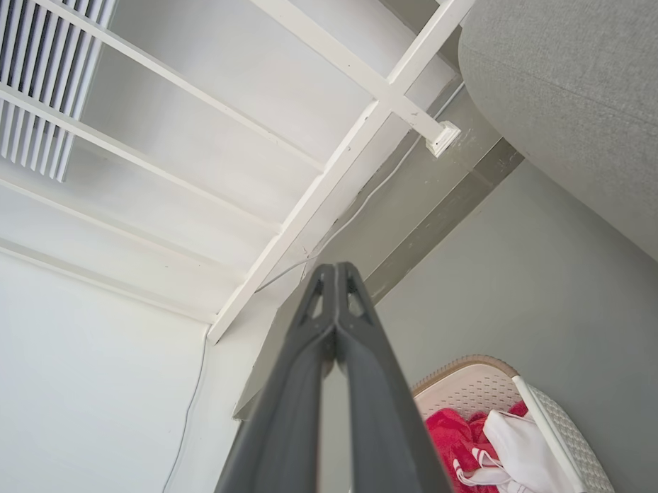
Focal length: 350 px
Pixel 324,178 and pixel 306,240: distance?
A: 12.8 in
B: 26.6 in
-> A
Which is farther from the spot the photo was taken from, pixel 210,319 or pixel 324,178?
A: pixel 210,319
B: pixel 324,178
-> A
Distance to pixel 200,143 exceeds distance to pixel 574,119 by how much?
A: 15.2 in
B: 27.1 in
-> B
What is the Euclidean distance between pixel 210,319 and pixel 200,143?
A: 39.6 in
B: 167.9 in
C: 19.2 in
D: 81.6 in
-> C
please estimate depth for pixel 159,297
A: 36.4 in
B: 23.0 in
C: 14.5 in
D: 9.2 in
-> A
